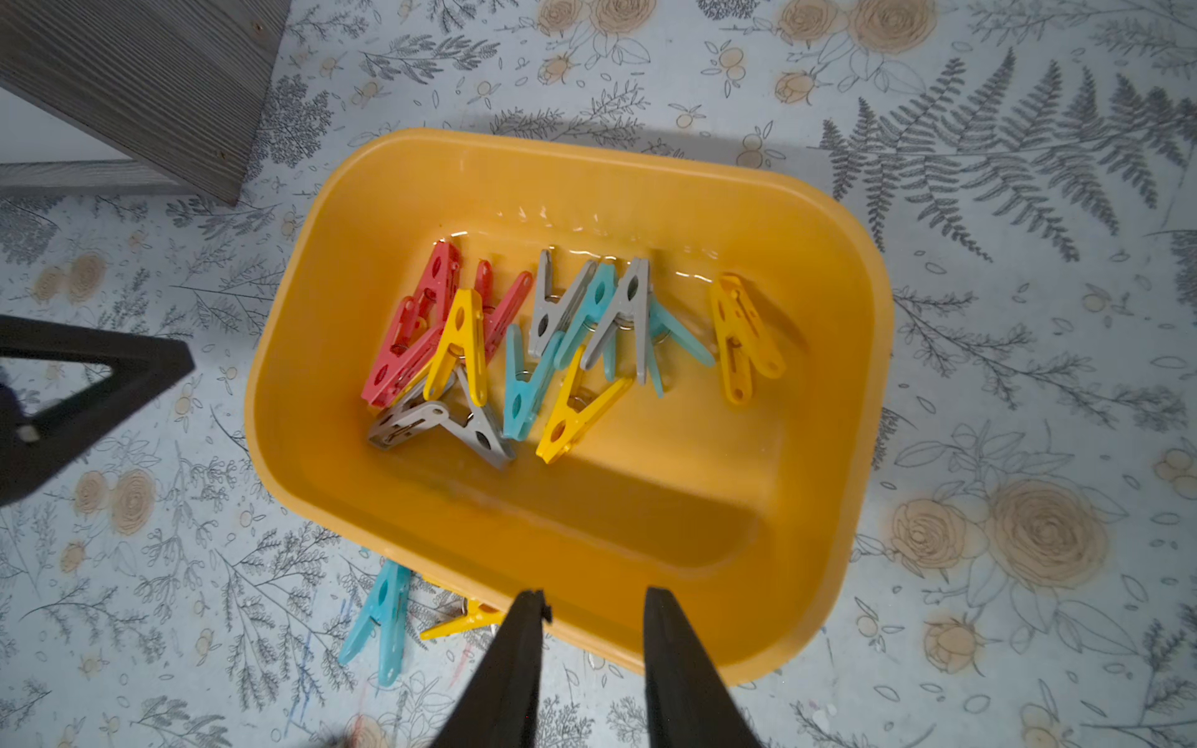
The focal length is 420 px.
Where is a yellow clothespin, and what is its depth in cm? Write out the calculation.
Position in the image: (742, 336)
Edge pixels: (717, 341), (769, 333)
Apparent size = sqrt((769 - 717)^2 + (341 - 333)^2) = 53 px
True size: about 2.4 cm
Depth = focal length * true size / apparent size = 420 * 2.4 / 53 = 19.0 cm
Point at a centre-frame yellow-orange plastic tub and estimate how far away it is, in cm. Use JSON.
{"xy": [704, 497], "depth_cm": 19.7}
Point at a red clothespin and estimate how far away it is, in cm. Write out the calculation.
Position in the image: (409, 349)
Edge pixels: (383, 406), (452, 243)
Apparent size = sqrt((452 - 383)^2 + (406 - 243)^2) = 177 px
True size: about 9.3 cm
Depth = focal length * true size / apparent size = 420 * 9.3 / 177 = 22.1 cm
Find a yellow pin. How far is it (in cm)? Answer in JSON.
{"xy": [463, 338], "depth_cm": 21.2}
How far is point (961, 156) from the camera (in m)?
0.20
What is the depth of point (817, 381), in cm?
18.7
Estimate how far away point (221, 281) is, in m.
0.29
